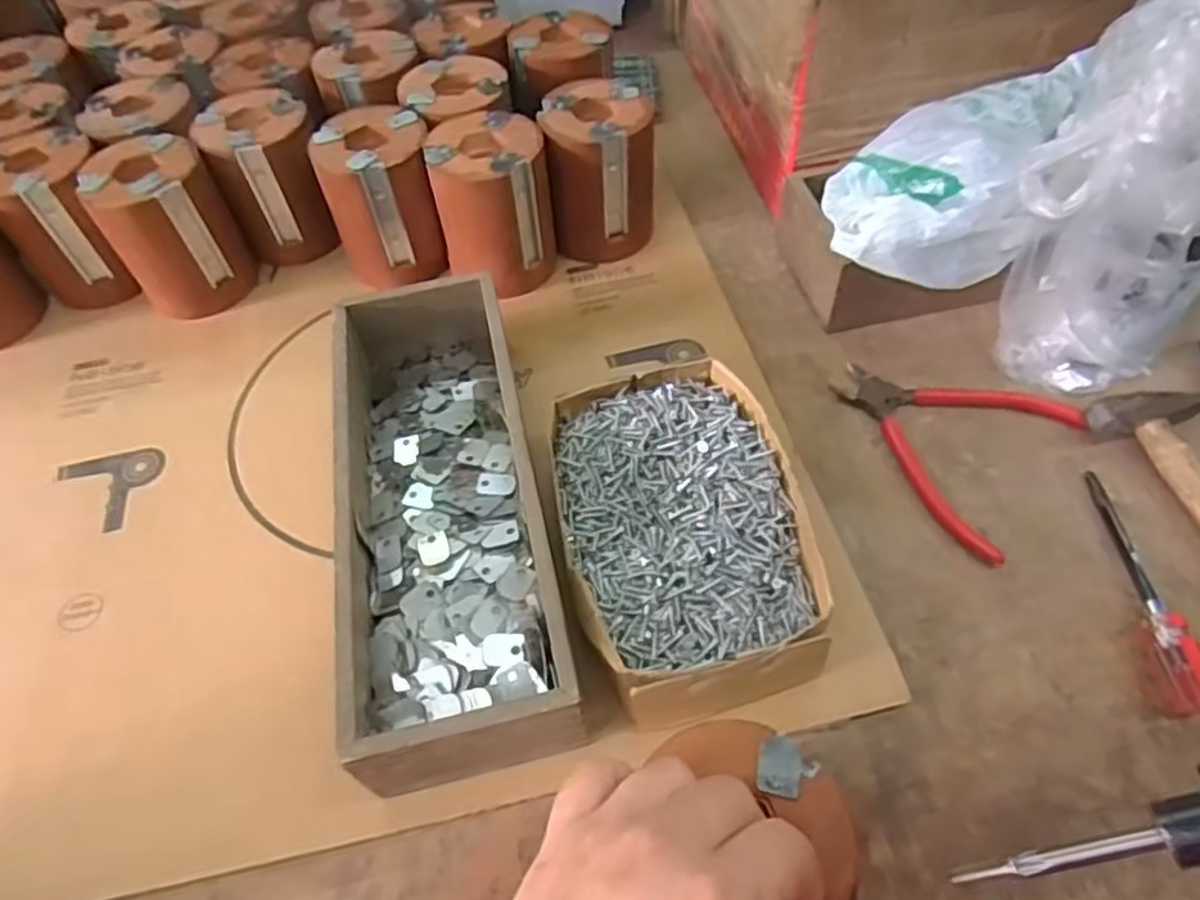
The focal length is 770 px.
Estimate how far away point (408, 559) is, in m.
0.385
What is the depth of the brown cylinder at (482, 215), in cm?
54.3
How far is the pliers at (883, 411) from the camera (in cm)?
46.7
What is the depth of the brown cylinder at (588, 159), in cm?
55.7
